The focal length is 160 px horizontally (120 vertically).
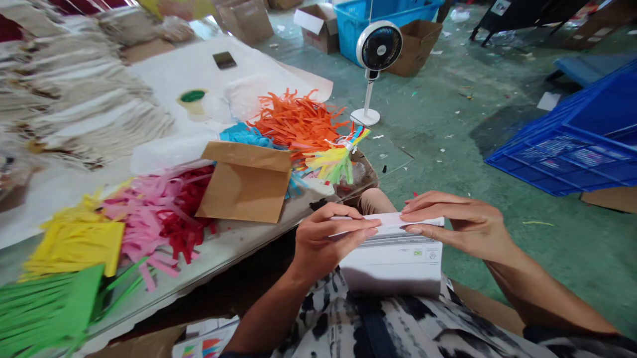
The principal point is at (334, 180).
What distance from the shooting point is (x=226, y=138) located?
0.45 metres

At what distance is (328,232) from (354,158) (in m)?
0.93

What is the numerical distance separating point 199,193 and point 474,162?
6.075 ft

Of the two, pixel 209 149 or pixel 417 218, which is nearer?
pixel 417 218

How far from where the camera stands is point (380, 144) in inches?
55.05

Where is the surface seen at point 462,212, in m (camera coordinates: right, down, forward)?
(0.146, 0.049, 0.178)

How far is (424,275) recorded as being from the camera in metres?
0.24

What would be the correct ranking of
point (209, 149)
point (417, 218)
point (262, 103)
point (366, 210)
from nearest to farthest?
point (417, 218), point (209, 149), point (262, 103), point (366, 210)

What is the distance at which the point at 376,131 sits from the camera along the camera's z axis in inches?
60.84

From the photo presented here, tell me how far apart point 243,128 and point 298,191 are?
32.8cm

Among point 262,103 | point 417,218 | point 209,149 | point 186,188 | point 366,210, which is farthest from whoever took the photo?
point 366,210

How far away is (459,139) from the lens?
57.09 inches

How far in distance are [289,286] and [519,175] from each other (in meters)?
1.95

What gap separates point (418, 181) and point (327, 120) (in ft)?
3.60

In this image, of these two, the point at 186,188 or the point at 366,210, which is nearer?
the point at 186,188

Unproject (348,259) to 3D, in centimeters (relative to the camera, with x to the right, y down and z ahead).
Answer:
(2.1, 16.5, 24.5)

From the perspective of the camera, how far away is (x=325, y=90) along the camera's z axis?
20.62 inches

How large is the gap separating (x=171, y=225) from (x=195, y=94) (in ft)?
1.81

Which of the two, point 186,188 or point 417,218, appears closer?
point 417,218

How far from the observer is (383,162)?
4.322ft

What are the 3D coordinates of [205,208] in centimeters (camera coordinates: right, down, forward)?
(-28.5, 8.4, 34.6)

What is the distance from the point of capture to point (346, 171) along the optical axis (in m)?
0.38

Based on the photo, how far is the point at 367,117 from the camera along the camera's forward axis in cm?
150.4
